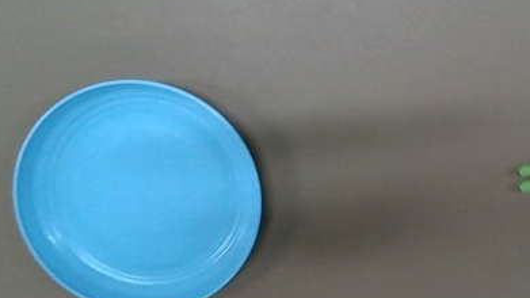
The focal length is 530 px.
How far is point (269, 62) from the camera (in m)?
0.431
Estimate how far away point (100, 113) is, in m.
0.423
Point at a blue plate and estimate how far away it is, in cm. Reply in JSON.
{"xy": [137, 191], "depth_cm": 43.9}
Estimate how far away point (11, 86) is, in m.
0.424
